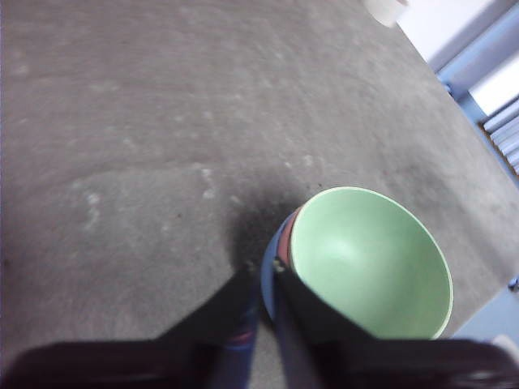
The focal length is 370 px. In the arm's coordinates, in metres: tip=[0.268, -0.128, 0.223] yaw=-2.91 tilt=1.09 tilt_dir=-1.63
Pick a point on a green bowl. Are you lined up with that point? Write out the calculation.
Green bowl: at (368, 264)
Spot straight below the gripper: (135, 383)
Error right in the picture ≈ 0.209 m
Error up in the picture ≈ 0.123 m
Picture right, in the arm's axes = (cos(yaw), sin(yaw)) = (cos(-2.91), sin(-2.91)) = (-0.973, -0.230)
Picture up, in the arm's axes = (-sin(yaw), cos(yaw)) = (0.230, -0.973)
Move = error right × picture right + error up × picture up = 0.209 × (-0.973, -0.230) + 0.123 × (0.230, -0.973) = (-0.175, -0.168) m
Goal = tip + move = (0.268, -0.128) + (-0.175, -0.168) = (0.093, -0.296) m
Length of the move = √((-0.175)² + (-0.168)²) = 0.243 m
Lined up (within 0.02 m)? 0.243 ≥ 0.02, so no
